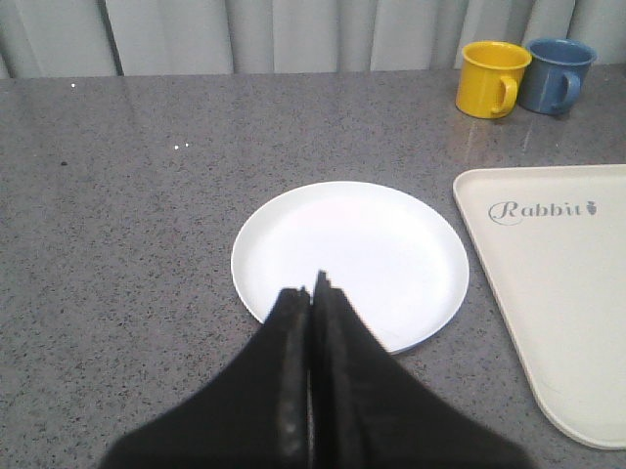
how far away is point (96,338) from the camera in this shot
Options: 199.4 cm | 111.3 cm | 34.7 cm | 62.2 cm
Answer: 34.7 cm
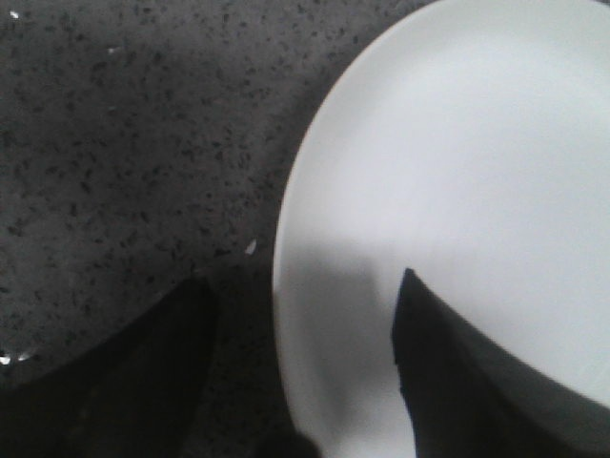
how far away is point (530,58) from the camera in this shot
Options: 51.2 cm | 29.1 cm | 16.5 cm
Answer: 16.5 cm
